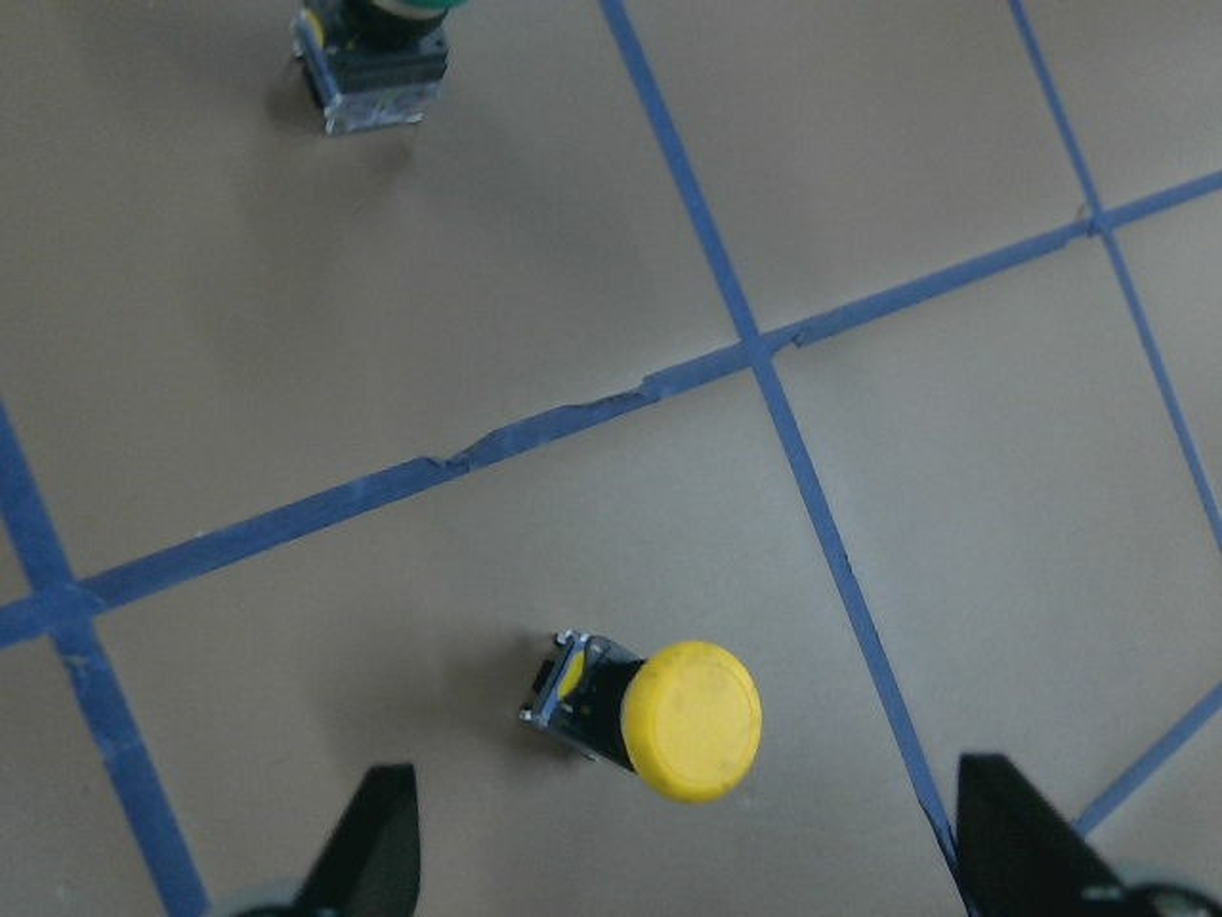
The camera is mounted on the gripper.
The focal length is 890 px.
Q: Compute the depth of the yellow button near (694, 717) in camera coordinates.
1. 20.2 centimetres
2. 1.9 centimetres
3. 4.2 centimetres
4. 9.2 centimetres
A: 1
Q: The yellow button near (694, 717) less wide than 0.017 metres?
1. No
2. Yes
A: 1
